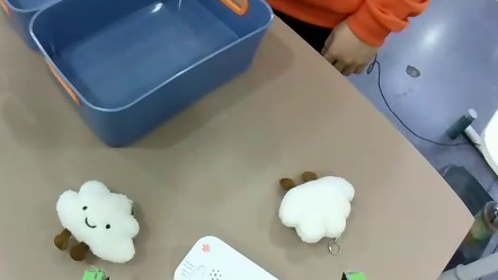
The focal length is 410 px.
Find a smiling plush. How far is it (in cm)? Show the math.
Position in the image: (96, 222)
Endpoints: (95, 254), (100, 182)
Apparent size = sqrt((100 - 95)^2 + (254 - 182)^2) = 72 px
Actual size ≈ 8.1 cm
Depth = focal length * actual size / apparent size = 410 * 8.1 / 72 = 46.1 cm
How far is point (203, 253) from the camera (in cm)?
41.2
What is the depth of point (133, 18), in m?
0.591
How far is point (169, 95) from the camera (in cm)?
46.9
